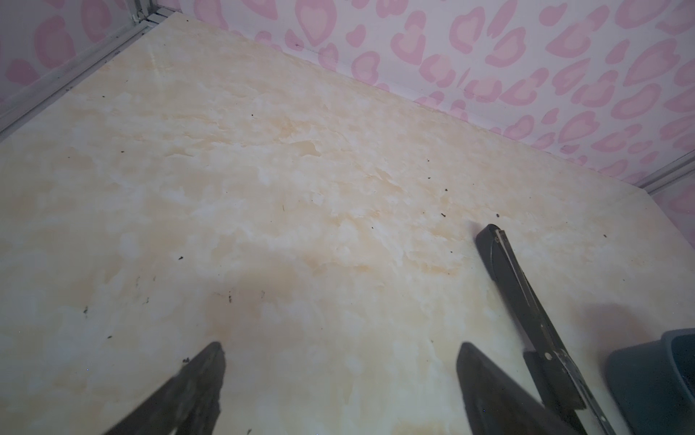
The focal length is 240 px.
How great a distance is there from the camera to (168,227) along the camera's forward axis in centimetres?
22.2

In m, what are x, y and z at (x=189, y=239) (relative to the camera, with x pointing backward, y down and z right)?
(-0.222, 0.019, -0.136)

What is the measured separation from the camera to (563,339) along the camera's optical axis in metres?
0.288

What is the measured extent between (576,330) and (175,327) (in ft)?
1.445

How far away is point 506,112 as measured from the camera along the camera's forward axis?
21.03 inches

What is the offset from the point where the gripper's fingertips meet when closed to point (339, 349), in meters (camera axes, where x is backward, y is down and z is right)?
(-0.116, 0.057, 0.002)

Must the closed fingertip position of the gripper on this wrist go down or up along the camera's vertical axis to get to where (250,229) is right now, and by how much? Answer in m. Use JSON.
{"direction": "up", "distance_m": 0.039}

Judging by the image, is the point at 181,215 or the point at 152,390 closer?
the point at 152,390

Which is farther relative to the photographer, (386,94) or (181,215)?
(386,94)

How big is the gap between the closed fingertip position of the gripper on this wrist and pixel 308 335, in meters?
0.125

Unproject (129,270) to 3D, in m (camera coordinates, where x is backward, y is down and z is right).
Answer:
(-0.195, 0.040, -0.168)

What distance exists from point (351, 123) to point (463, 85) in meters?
0.282

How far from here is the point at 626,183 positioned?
1.974ft

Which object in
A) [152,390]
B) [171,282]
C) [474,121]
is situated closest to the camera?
[152,390]

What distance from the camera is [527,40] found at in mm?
435

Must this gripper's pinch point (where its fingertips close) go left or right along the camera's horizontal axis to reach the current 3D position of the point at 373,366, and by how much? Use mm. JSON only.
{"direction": "right", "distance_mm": 31}

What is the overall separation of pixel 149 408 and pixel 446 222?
338mm

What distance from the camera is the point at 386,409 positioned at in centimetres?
19.7

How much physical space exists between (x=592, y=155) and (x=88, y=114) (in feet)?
3.131

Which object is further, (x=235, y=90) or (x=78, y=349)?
(x=235, y=90)

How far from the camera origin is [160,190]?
239 mm

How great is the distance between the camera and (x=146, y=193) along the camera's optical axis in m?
0.233

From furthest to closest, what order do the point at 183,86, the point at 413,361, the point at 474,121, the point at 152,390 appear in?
1. the point at 474,121
2. the point at 183,86
3. the point at 413,361
4. the point at 152,390

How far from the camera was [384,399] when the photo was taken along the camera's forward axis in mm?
200

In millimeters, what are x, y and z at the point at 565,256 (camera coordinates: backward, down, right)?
(-373, 57, 350)

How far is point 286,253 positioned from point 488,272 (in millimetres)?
254
